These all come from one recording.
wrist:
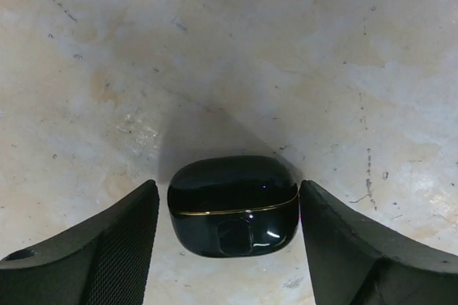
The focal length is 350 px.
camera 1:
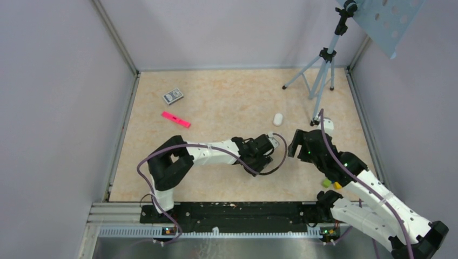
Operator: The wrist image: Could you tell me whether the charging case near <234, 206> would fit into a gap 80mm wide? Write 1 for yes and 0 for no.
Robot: 1
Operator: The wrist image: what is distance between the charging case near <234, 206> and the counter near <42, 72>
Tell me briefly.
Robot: Somewhere around 92mm.
